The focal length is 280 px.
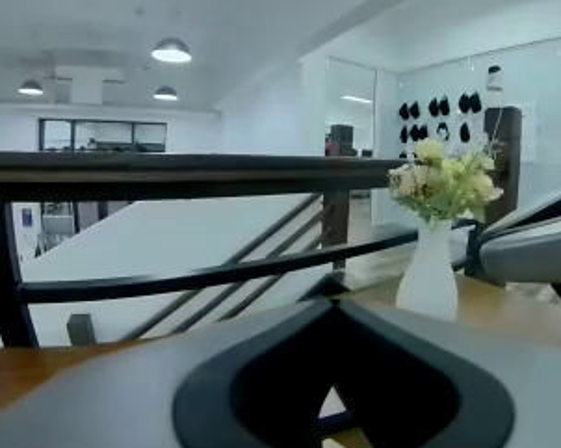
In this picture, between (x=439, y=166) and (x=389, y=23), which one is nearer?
(x=439, y=166)

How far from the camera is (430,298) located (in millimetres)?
393

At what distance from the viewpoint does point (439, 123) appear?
9.778 feet

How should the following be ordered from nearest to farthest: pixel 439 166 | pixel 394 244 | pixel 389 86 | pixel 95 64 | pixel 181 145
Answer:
pixel 439 166
pixel 394 244
pixel 389 86
pixel 95 64
pixel 181 145

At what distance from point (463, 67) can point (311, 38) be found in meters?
1.937

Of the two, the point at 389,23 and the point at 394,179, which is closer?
the point at 394,179

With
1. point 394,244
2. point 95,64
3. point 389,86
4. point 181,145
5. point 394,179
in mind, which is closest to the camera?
point 394,179

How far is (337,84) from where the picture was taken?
130.72 inches

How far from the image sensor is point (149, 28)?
3535mm

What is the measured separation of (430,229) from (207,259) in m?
1.789

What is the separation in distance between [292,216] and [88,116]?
5101mm

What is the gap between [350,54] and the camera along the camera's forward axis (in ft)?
10.126

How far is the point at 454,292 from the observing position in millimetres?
394

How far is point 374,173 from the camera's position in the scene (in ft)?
2.096

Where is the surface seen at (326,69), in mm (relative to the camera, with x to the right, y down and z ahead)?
(510, -1841, 2974)

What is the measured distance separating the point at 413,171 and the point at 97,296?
567mm

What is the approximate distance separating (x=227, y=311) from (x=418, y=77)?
3.612m

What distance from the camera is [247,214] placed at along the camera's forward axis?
2135 mm

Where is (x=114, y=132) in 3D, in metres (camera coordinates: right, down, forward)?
(-3.478, -1.725, 5.275)

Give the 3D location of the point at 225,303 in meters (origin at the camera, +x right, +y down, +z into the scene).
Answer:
(-0.395, 0.575, 2.044)

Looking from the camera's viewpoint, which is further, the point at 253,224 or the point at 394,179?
the point at 253,224

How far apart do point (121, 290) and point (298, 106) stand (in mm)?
2948

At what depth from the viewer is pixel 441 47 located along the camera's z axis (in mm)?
2735
